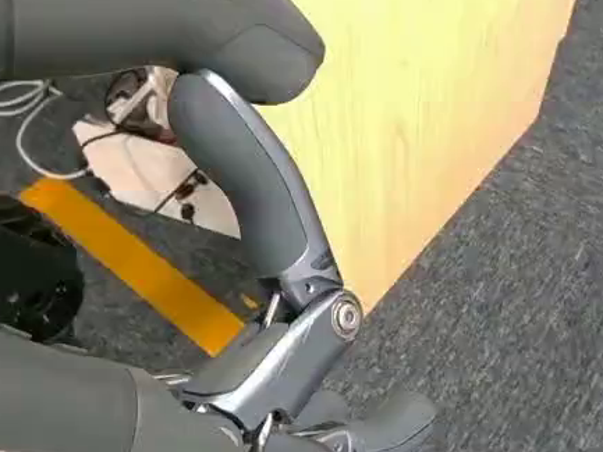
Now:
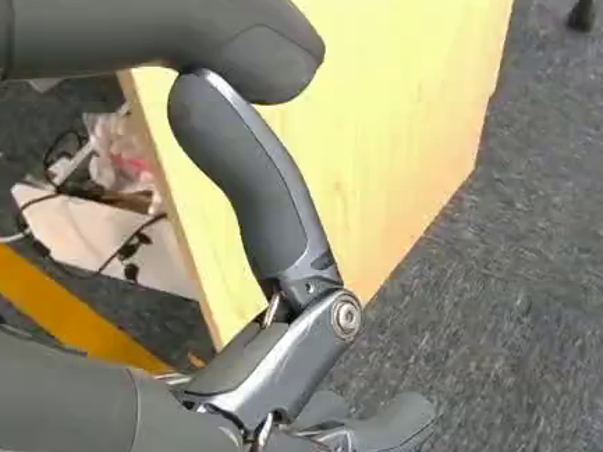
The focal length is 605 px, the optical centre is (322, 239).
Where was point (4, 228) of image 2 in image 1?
[66, 166]
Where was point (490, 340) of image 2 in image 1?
[546, 293]
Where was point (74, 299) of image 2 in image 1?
[133, 238]
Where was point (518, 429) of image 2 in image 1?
[571, 382]
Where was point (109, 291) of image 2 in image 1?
[166, 230]
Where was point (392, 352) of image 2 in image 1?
[444, 301]
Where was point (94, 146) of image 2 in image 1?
[152, 86]
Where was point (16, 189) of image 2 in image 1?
[76, 127]
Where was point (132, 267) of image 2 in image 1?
[189, 207]
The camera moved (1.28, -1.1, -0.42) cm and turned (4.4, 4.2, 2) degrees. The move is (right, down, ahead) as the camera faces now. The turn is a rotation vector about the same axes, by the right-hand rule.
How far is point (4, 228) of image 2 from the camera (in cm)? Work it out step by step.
Match in image 1: (66, 166)
Lens distortion: small
With the camera's turn undone = (66, 166) rotated by (-4.4, -4.2, -2) degrees = (12, 221)
Parallax in x = 12 - 4 = 8 px, too small to triangulate
Estimated depth ≈ 91.4 cm
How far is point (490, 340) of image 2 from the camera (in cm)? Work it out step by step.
Match in image 1: (546, 293)
Lens distortion: small
With the camera's turn undone = (546, 293) rotated by (-4.4, -4.2, -2) degrees = (501, 331)
Parallax in x = 501 - 490 = 11 px
Pixels from centre = 501 - 322 = 179 px
Depth = (focal length * move right - pixels from centre * move ahead) / parallax = (605 * 1.28 - 179 * (-0.42)) / 11 = (774.4 - (-75.18)) / 11 = 849.58 / 11 = 77.2 cm
